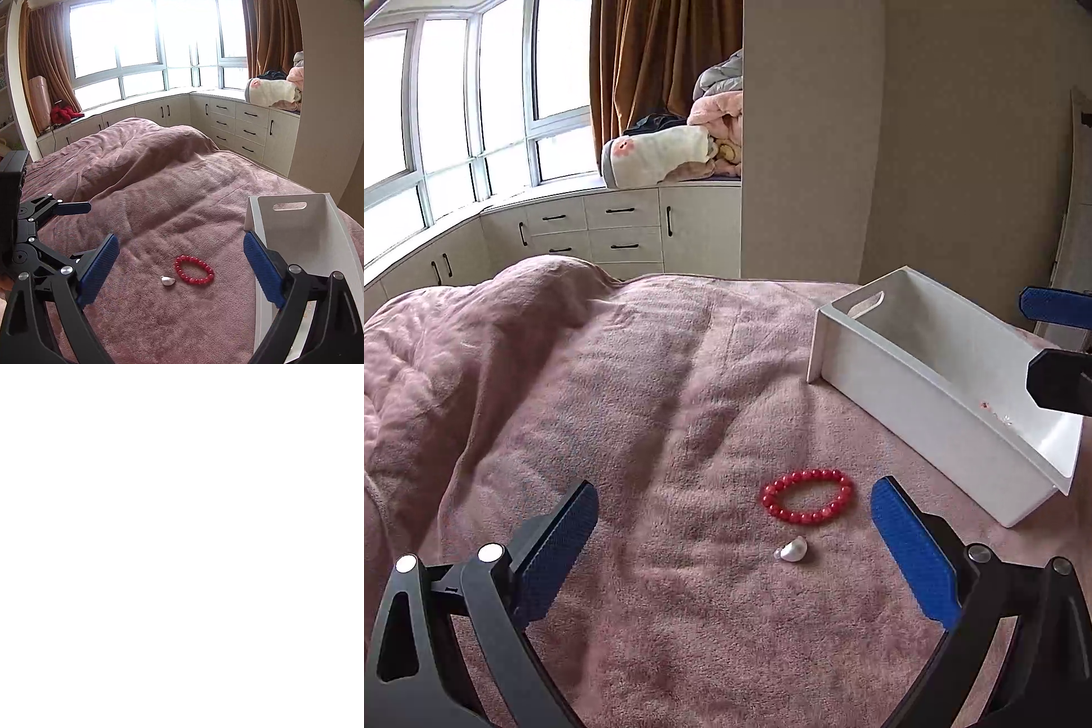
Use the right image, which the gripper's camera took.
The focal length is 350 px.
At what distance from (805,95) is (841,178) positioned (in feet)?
0.86

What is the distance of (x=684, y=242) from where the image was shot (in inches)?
54.06

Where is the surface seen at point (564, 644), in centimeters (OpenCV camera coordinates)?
(-11.8, 19.7, 16.2)

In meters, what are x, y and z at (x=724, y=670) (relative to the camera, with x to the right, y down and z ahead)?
(-0.003, 0.205, 0.163)

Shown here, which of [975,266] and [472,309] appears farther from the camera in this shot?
[975,266]

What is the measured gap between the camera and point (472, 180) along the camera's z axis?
1751 millimetres

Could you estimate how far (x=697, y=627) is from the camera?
192 millimetres

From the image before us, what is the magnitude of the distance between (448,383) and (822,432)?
16.77 inches

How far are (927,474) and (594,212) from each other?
1.52 meters

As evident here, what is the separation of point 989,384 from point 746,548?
353 millimetres

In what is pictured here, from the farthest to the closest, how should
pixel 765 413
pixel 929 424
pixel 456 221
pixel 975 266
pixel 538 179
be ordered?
pixel 538 179
pixel 456 221
pixel 975 266
pixel 765 413
pixel 929 424

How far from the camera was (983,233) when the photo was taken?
889 mm

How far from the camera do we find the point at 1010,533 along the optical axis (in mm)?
216

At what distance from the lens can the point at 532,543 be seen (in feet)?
0.23

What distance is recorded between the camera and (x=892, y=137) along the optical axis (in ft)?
2.40

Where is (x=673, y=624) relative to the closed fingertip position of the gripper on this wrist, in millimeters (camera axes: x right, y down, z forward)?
(-41, 141, 63)

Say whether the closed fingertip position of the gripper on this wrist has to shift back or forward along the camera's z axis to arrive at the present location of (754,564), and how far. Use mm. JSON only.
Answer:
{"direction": "forward", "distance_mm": 104}

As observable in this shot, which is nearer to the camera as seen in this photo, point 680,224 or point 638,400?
point 638,400

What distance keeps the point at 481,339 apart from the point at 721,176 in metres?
1.17

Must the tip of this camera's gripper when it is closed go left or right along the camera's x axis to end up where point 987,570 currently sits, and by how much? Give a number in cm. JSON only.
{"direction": "right", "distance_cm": 6.1}

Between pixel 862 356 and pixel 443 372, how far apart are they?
0.48 m

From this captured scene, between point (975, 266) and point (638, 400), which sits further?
point (975, 266)

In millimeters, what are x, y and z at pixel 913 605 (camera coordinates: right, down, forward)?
(146, 185, 191)

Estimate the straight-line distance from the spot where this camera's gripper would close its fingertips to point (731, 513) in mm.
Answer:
158

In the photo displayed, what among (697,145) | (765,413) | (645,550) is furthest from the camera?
(697,145)

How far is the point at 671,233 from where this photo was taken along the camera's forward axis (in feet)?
4.45

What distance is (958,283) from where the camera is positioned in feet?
3.39
